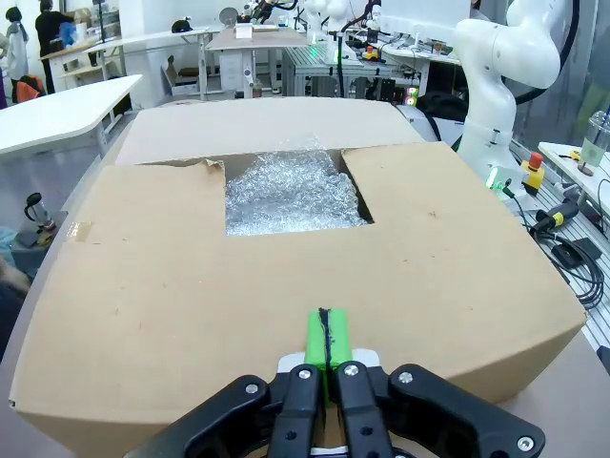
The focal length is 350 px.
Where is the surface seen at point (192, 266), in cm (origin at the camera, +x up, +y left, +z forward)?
(-2.0, 6.7, 20.1)

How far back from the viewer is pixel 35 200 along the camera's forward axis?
105.5cm

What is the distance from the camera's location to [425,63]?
195.5 cm

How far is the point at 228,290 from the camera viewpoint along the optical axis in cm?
18.8

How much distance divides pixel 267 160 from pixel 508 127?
0.58 m

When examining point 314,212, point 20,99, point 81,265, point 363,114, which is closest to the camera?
point 81,265

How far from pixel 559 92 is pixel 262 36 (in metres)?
2.81

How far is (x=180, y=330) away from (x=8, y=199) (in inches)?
112.33

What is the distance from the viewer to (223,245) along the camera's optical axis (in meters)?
0.22

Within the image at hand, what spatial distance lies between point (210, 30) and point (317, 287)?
3.35 metres

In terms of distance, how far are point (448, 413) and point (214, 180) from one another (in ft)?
0.82

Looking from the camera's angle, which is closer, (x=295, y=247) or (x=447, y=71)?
(x=295, y=247)

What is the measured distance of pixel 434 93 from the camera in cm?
193.4

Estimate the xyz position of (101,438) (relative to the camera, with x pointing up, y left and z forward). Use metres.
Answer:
(-0.107, 0.105, 0.135)

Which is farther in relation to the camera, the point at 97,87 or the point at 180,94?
the point at 180,94

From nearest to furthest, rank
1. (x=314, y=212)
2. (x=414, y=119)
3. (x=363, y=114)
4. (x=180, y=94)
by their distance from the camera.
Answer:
1. (x=314, y=212)
2. (x=363, y=114)
3. (x=414, y=119)
4. (x=180, y=94)

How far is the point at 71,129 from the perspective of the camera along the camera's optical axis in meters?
0.70

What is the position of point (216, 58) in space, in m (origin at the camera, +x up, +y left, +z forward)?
(2.069, 1.026, 3.640)

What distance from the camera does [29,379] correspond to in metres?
0.13

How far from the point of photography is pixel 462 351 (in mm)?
158

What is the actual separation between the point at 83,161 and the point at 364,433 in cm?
303.3

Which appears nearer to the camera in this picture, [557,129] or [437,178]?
[437,178]

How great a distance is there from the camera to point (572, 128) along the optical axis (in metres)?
2.48
